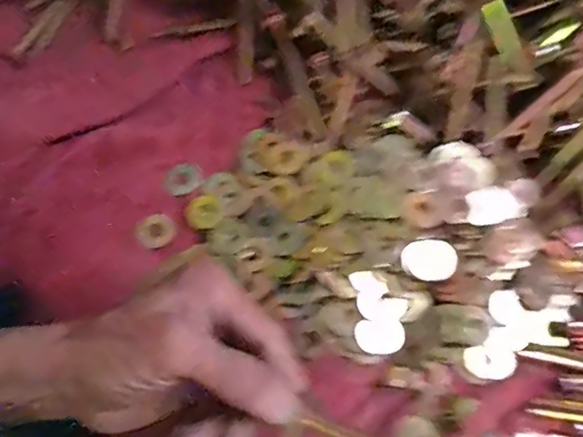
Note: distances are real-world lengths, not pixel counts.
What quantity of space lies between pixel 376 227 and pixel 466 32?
0.144 meters

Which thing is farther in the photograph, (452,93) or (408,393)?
(452,93)

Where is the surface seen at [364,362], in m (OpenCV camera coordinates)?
(0.046, 0.090, 0.330)

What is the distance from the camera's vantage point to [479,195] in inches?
13.64

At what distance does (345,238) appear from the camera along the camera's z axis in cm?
33.7

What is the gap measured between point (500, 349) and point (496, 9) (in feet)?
0.714

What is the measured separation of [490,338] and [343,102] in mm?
187

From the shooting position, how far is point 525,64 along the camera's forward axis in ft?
1.129

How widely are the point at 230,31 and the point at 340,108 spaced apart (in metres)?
0.112

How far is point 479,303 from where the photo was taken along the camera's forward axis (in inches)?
13.25

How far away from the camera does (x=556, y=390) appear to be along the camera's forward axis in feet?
1.066

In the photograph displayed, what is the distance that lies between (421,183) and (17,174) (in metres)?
0.331

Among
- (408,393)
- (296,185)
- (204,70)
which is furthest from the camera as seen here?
(204,70)

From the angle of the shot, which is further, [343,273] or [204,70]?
[204,70]

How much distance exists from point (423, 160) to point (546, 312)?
0.126m

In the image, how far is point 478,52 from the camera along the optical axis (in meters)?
0.348

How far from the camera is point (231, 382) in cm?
23.7

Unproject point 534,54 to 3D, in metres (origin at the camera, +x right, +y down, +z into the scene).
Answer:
(0.158, -0.107, 0.342)

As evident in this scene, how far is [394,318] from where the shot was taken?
33.0cm

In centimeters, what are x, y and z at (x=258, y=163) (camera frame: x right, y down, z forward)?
(-2.3, -3.9, 36.9)

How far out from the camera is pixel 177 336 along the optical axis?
239 mm

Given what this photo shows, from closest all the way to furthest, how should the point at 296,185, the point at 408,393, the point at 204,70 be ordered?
1. the point at 408,393
2. the point at 296,185
3. the point at 204,70

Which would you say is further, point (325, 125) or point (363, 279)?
point (325, 125)
